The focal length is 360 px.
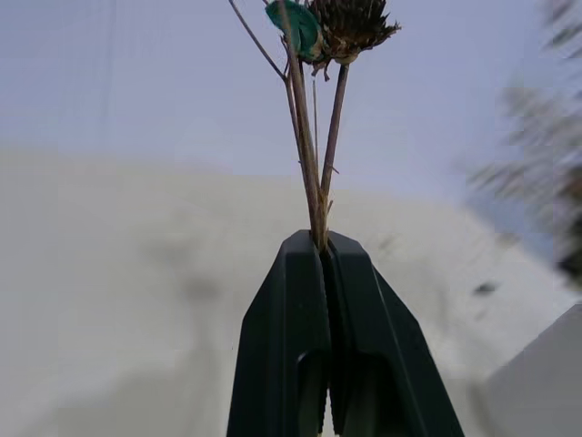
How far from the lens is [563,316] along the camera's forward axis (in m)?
0.315

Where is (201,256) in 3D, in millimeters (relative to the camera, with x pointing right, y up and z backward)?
(-102, -41, -411)

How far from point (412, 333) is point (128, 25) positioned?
0.554 meters

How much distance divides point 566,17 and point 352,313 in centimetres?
90.7

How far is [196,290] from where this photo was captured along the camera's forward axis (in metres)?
0.362

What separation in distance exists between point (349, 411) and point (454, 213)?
0.873 m

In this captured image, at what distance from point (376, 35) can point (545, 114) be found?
90.1 cm

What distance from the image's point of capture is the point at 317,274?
0.072 m

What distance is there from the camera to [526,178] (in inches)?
34.16

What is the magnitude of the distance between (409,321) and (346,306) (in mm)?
12

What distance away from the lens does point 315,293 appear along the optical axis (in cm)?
6.8

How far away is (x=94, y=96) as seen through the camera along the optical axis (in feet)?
1.706

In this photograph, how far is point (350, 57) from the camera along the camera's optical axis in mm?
105

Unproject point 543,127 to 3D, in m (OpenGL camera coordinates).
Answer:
(0.577, 0.214, -0.808)

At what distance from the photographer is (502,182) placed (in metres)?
0.858

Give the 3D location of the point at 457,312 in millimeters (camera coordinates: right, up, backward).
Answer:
(224, -124, -479)

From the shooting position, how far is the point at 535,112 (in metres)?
0.786
